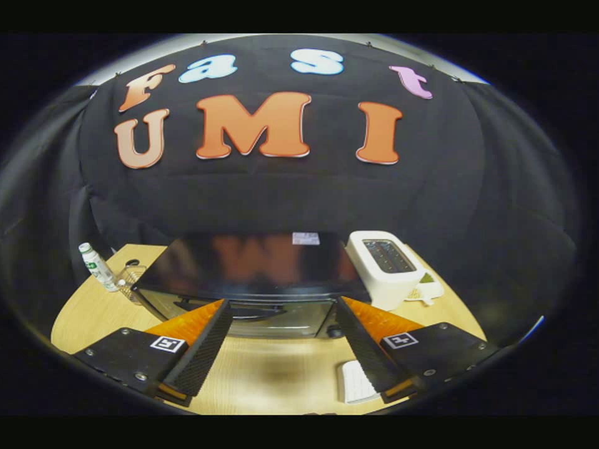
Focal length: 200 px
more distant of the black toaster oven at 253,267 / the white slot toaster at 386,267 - The white slot toaster
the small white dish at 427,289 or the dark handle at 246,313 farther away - The small white dish
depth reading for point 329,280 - 27.0 centimetres
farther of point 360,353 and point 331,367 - Point 331,367
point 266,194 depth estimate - 59.4 centimetres
